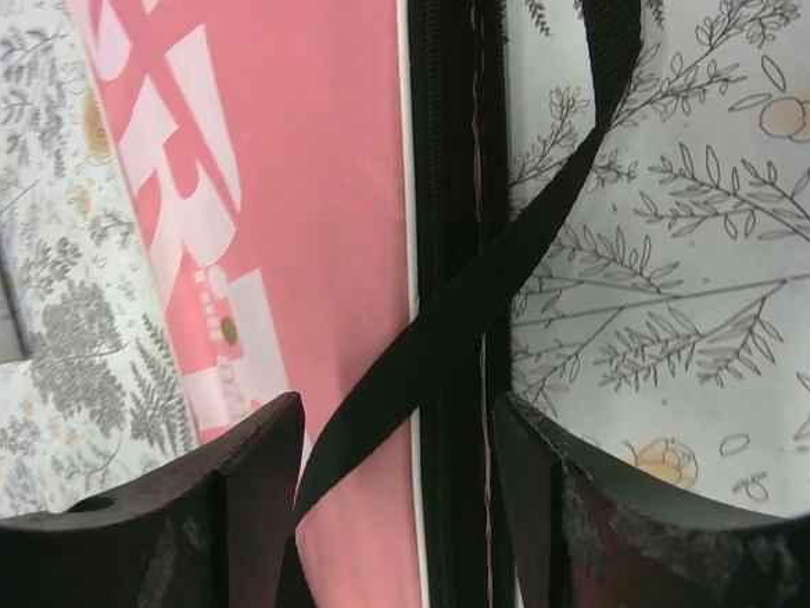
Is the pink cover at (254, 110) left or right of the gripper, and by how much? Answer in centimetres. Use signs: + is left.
+4.7

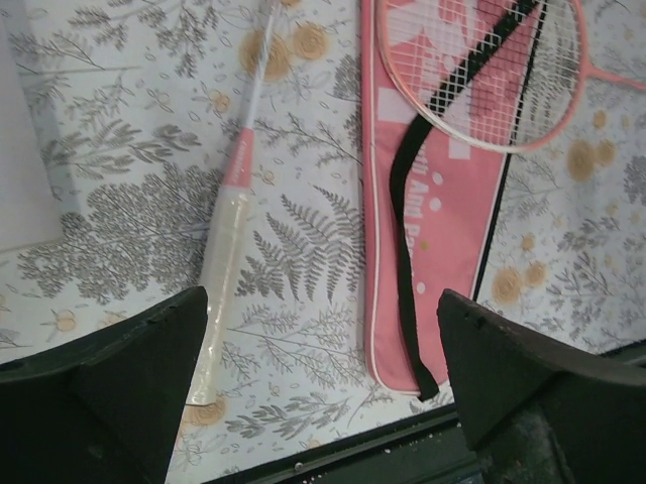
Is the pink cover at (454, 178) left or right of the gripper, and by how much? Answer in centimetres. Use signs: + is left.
-12.2

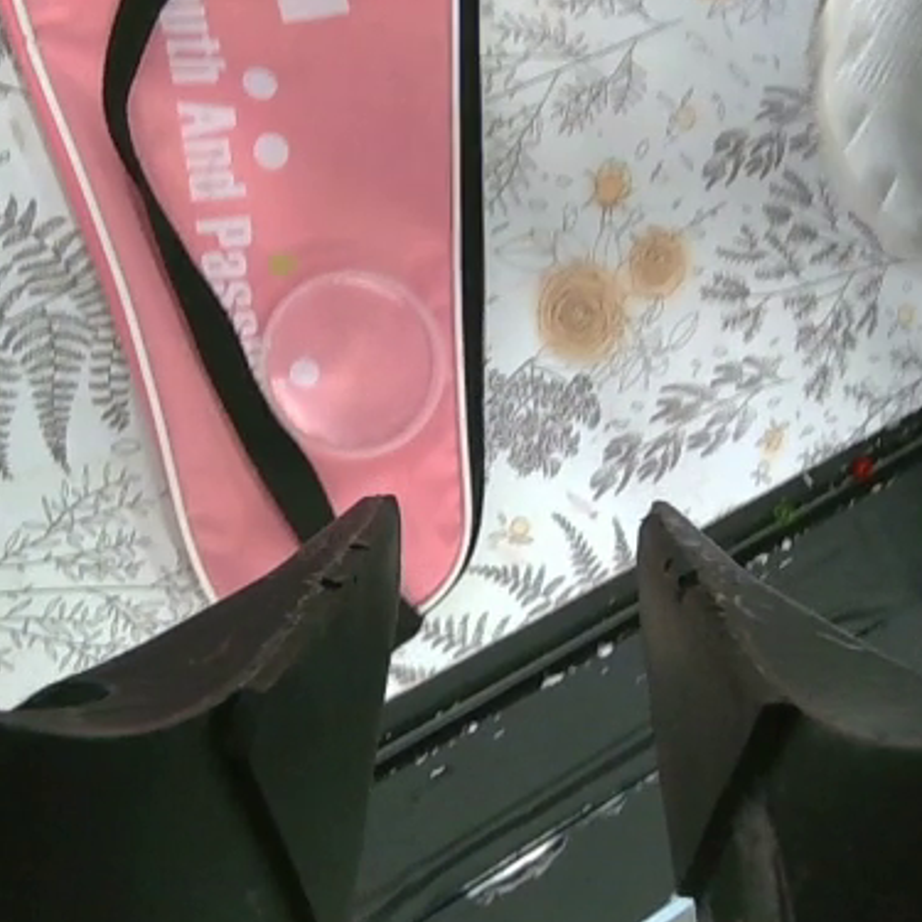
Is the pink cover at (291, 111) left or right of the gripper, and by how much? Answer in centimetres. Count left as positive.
+8.1

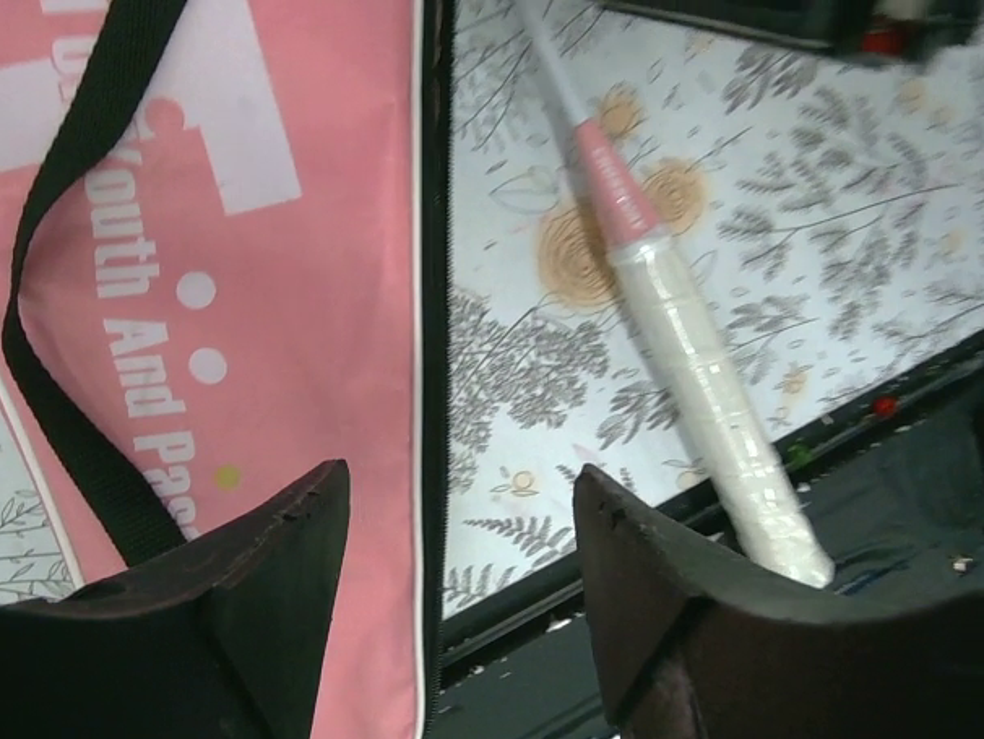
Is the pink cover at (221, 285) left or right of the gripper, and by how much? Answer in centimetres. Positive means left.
+7.7

